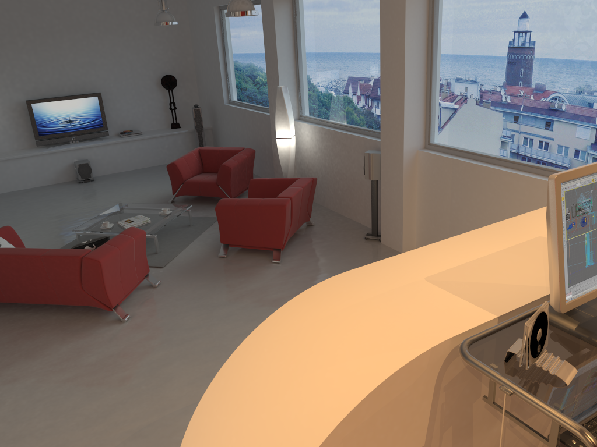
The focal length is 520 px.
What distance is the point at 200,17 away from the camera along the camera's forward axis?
10363 millimetres

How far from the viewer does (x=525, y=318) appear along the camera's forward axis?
1.48 meters

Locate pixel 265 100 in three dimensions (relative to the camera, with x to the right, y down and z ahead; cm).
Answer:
(-57, -214, 896)

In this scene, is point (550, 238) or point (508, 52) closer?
point (550, 238)

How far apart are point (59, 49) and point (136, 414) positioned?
8.49 meters

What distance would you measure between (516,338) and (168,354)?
11.7 feet

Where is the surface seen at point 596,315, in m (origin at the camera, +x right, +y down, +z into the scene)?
(0.82, 0.26, 1.43)

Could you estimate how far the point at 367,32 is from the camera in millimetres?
6205

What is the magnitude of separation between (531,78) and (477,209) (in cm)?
133

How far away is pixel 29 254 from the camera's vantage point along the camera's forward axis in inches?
188

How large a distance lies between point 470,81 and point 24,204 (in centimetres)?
747

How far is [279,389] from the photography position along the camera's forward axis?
145cm

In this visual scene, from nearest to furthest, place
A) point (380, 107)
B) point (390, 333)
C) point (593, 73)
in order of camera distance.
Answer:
point (390, 333) < point (593, 73) < point (380, 107)

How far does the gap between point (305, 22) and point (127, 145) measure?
492cm

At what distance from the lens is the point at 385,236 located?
6274 millimetres

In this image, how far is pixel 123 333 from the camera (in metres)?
4.77

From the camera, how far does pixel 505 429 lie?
1681 mm

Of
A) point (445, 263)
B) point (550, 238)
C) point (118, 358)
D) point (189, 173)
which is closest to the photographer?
point (550, 238)

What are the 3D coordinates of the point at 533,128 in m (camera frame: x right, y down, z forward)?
(2.07, -0.83, 4.55)

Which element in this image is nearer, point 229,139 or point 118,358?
point 118,358

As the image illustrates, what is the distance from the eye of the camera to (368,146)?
6492mm

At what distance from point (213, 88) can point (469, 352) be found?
10.0 metres

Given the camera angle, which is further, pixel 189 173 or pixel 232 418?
pixel 189 173
